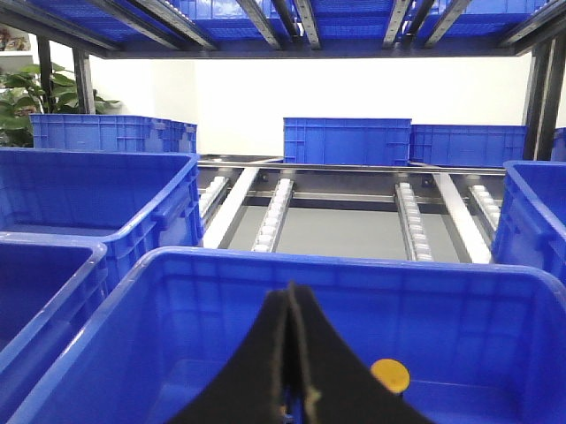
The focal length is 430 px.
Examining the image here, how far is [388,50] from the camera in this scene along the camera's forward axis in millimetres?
2010

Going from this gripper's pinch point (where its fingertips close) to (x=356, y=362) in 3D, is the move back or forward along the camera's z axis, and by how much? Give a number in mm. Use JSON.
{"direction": "back", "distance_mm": 38}

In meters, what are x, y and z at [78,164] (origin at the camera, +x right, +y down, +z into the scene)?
(-0.385, -0.071, 0.836)

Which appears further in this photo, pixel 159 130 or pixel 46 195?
pixel 159 130

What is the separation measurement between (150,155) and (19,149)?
26.9cm

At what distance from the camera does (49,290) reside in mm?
539

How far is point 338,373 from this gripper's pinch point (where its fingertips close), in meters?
0.043

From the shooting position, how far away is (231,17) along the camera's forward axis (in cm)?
173.1

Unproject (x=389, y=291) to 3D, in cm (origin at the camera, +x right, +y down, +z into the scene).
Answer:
(11.8, 9.7, 47.1)

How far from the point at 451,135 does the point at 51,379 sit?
1738 millimetres

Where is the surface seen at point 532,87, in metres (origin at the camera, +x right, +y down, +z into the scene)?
(1.011, -0.461, 1.758)

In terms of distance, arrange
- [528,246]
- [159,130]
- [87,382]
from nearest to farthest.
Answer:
[87,382]
[528,246]
[159,130]

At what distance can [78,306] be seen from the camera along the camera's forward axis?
44.3 cm

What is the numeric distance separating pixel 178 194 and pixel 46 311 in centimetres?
31.7

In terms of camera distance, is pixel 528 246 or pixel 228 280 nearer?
pixel 228 280

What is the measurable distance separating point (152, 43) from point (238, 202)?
58.68 inches

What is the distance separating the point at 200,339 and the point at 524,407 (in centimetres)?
36.6

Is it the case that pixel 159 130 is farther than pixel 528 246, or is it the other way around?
pixel 159 130

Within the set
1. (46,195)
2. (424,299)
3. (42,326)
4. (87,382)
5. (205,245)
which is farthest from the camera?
(46,195)

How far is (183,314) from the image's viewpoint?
525 mm

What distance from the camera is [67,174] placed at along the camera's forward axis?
84.8cm

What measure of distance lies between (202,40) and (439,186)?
4.428 feet

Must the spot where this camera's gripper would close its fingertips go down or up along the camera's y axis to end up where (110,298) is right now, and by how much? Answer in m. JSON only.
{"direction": "down", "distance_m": 0.060}

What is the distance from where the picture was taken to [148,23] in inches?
69.11

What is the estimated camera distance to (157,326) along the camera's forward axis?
0.502 m

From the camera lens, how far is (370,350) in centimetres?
50.8

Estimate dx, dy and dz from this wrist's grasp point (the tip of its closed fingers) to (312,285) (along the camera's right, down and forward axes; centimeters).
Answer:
(3.3, 6.1, 36.4)
